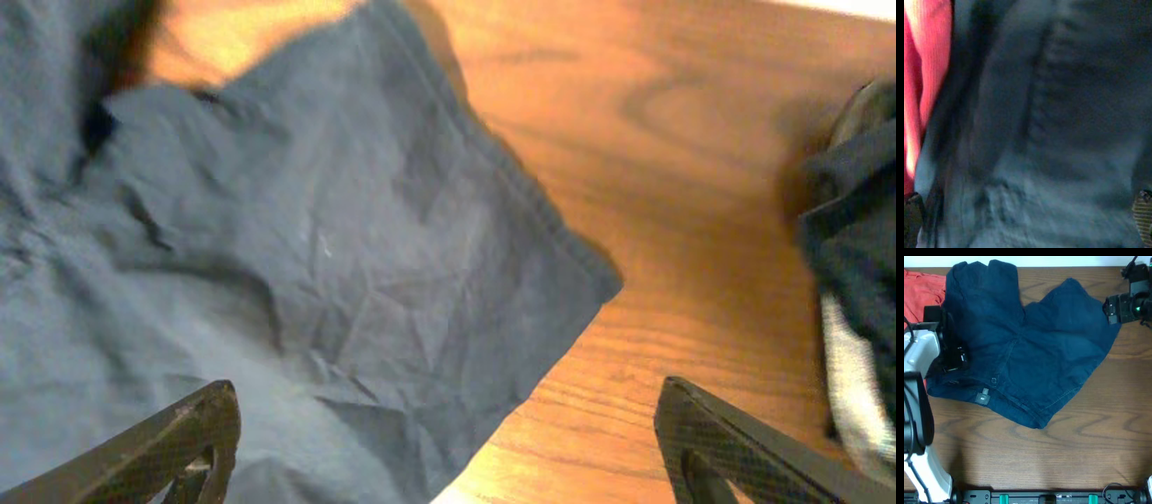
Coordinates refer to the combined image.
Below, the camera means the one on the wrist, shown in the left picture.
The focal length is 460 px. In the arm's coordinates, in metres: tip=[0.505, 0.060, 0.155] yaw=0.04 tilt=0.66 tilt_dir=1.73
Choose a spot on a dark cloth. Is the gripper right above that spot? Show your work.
Dark cloth: pixel (855, 280)
Going straight down, the gripper lands at: (471, 377)
Gap right in the image ~ 0.177 m
Gap up in the image ~ 0.046 m
Image right, in the arm's axes = (cos(yaw), sin(yaw)) = (cos(0.04), sin(0.04)) = (0.999, 0.040)
Image up, in the arm's axes = (-sin(yaw), cos(yaw)) = (-0.040, 0.999)
Move = gap right * image right + gap up * image up = 0.177 * (0.999, 0.040) + 0.046 * (-0.040, 0.999) = (0.175, 0.053) m
Goal = tip + move = (0.505, 0.060) + (0.175, 0.053) = (0.680, 0.113) m
Distance to move = sqrt(0.175**2 + 0.053**2) = 0.183 m
Lined up (within 0.02 m)? 0.183 >= 0.02, so no
